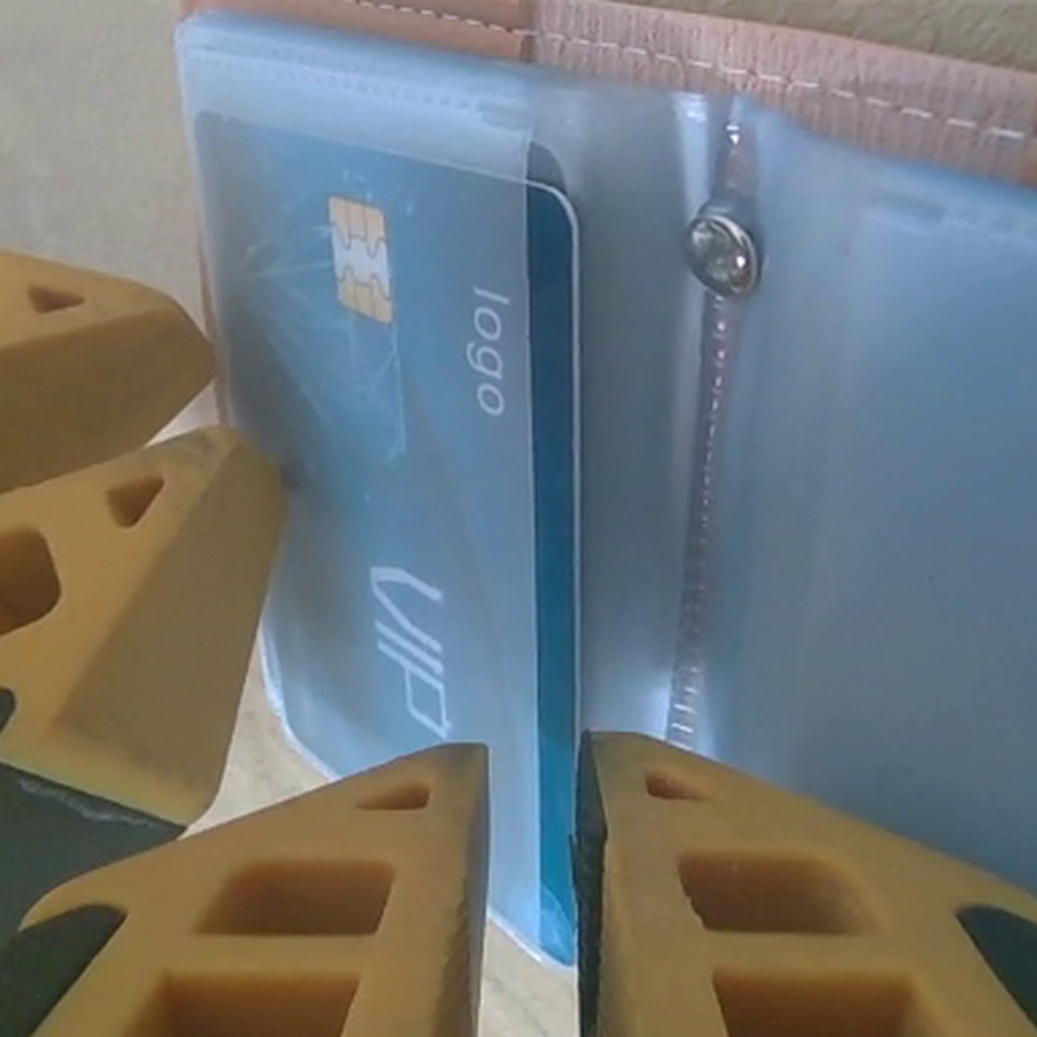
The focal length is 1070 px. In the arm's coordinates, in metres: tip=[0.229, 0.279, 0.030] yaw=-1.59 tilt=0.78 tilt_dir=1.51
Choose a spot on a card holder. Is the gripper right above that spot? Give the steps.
Card holder: pixel (992, 500)
Going straight down, the gripper lands at: (604, 737)
Offset right in the image ≈ 0.029 m
Offset up in the image ≈ 0.038 m
Image right, in the arm's axes = (cos(yaw), sin(yaw)) = (cos(-1.59), sin(-1.59)) = (-0.019, -1.000)
Image up, in the arm's axes = (-sin(yaw), cos(yaw)) = (1.000, -0.019)
Move = offset right * image right + offset up * image up = 0.029 * (-0.019, -1.000) + 0.038 * (1.000, -0.019) = (0.037, -0.030) m
New position = tip + move = (0.229, 0.279) + (0.037, -0.030) = (0.266, 0.249) m
Length of the move = sqrt(0.037^2 + (-0.030)^2) = 0.048 m
Lined up (within 0.02 m)? 0.048 >= 0.02, so no
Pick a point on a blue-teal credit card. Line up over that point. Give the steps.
Blue-teal credit card: pixel (392, 293)
Going straight down, the gripper lands at: (604, 737)
Offset right in the image ≈ -0.026 m
Offset up in the image ≈ 0.039 m
Image right, in the arm's axes = (cos(yaw), sin(yaw)) = (cos(-1.59), sin(-1.59)) = (-0.019, -1.000)
Image up, in the arm's axes = (-sin(yaw), cos(yaw)) = (1.000, -0.019)
Move = offset right * image right + offset up * image up = -0.026 * (-0.019, -1.000) + 0.039 * (1.000, -0.019) = (0.039, 0.025) m
New position = tip + move = (0.229, 0.279) + (0.039, 0.025) = (0.268, 0.304) m
Length of the move = sqrt(0.039^2 + 0.025^2) = 0.046 m
Already lined up (within 0.02 m)? 0.046 >= 0.02, so no
